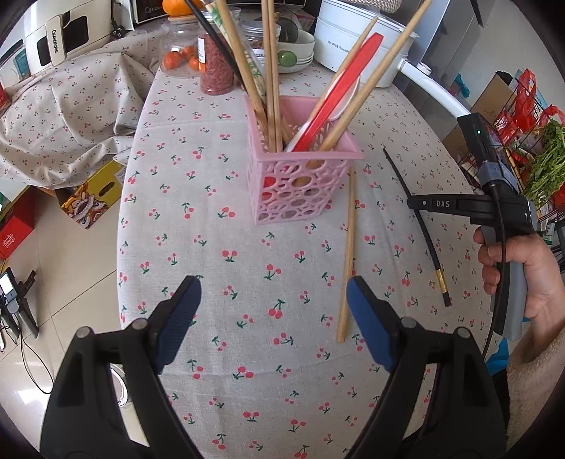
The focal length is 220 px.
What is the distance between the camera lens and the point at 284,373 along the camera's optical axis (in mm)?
155

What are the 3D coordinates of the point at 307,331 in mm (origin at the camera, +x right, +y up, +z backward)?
(31, -98, -175)

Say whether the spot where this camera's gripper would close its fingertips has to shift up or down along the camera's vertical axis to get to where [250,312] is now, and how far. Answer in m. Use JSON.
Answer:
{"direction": "down", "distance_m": 0.044}

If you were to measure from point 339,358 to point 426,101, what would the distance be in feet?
3.650

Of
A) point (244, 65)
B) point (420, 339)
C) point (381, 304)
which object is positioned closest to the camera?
point (420, 339)

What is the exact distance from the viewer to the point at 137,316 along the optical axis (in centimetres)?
15.7

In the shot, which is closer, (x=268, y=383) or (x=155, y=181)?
(x=268, y=383)

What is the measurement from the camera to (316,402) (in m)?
0.144

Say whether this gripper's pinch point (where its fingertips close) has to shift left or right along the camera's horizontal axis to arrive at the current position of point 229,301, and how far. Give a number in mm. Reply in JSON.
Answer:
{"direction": "left", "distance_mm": 38}

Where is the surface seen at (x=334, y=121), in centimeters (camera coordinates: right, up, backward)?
(4.9, 8.0, -15.5)

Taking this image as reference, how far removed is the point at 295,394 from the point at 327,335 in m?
0.063

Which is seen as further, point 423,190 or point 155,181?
point 423,190

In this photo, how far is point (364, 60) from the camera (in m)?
0.113

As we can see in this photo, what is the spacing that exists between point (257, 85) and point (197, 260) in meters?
0.160

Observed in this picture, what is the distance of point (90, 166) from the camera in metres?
0.393

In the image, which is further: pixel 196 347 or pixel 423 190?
pixel 423 190

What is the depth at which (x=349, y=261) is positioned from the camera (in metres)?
0.204

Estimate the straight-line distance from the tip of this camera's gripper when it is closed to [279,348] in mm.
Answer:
83

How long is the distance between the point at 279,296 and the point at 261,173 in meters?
0.109

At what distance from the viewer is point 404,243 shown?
0.229 m

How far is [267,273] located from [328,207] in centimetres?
10.1

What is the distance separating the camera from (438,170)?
1.009 feet

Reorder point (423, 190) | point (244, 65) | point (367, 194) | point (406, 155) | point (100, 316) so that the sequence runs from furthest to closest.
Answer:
point (100, 316)
point (406, 155)
point (423, 190)
point (367, 194)
point (244, 65)

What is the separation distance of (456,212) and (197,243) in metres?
0.246

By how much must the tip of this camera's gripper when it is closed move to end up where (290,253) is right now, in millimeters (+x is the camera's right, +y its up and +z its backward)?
(17, 4, -77)

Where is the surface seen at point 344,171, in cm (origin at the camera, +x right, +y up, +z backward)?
(5.5, 3.9, -15.7)

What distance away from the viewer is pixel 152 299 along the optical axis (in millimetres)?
168
